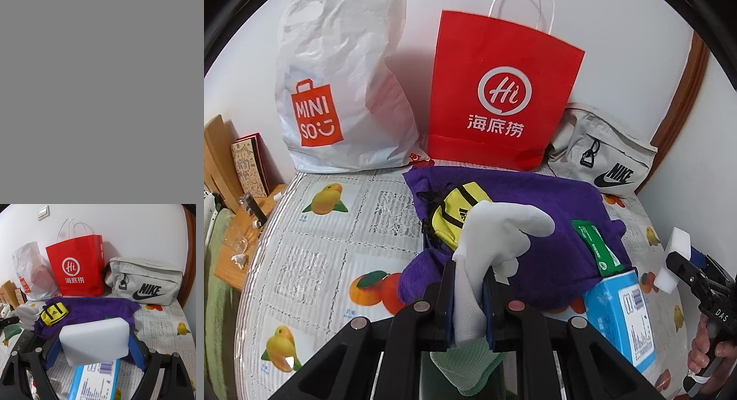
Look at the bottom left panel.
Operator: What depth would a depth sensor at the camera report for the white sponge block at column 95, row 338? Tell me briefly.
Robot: It's 9.4 centimetres away.
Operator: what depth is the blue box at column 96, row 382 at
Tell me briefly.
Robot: 12.8 centimetres, roughly.
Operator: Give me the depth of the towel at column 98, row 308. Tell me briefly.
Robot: The camera is 36.5 centimetres from the towel at column 98, row 308.
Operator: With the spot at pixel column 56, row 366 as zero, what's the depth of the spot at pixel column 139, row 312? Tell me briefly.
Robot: Estimated 13.8 centimetres.
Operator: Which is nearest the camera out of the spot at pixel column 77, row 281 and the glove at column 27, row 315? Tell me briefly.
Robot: It's the glove at column 27, row 315.
